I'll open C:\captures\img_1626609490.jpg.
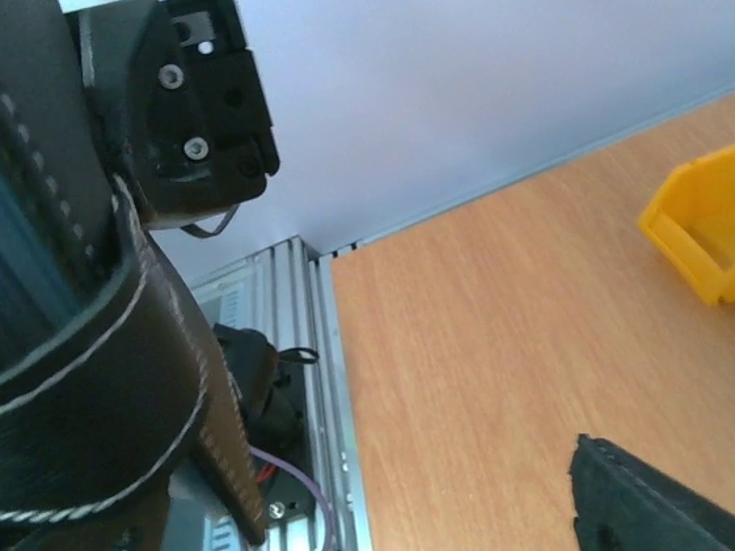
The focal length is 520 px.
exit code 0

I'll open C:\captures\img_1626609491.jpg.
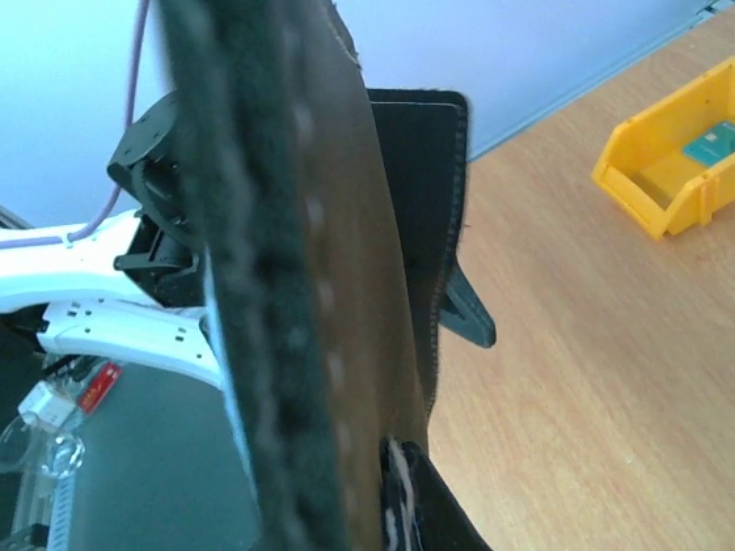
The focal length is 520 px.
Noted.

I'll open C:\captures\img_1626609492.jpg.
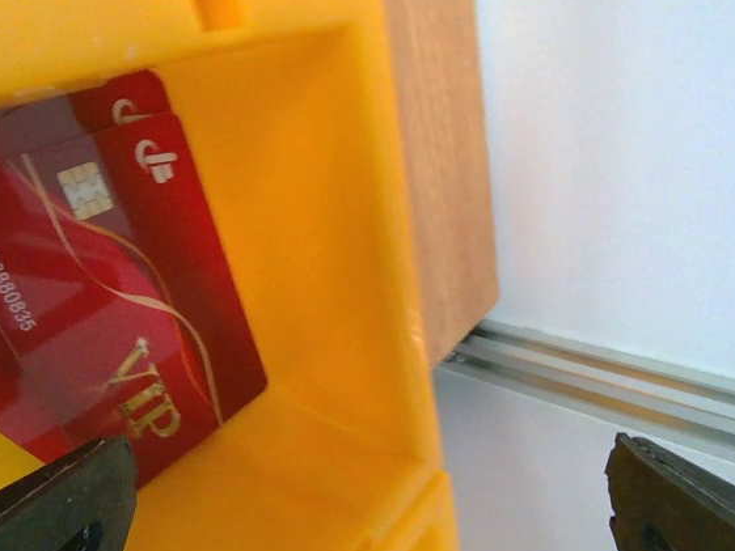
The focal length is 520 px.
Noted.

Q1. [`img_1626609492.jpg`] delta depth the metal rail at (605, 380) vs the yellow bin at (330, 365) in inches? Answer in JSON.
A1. {"result_in": 6}

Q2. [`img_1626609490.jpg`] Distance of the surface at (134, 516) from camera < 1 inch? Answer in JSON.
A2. {"result": false}

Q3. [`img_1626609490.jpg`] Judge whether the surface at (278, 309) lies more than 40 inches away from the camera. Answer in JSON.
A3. {"result": false}

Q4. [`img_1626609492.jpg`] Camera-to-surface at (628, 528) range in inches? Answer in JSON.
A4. {"result_in": 3}

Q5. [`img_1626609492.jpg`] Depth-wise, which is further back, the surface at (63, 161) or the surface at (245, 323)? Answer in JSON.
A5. {"result": "surface at (245, 323)"}

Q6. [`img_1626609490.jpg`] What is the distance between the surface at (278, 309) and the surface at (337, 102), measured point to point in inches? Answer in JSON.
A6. {"result_in": 11}

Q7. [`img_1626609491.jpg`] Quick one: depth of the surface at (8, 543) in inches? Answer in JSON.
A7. {"result_in": 29}

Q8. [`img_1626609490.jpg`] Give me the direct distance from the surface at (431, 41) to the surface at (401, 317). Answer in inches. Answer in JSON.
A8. {"result_in": 13}

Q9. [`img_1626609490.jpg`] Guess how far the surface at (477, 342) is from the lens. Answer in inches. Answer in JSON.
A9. {"result_in": 21}

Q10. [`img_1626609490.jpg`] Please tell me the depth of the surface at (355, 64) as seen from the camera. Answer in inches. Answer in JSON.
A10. {"result_in": 24}

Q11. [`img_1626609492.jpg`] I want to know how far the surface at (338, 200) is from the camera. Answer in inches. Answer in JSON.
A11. {"result_in": 4}

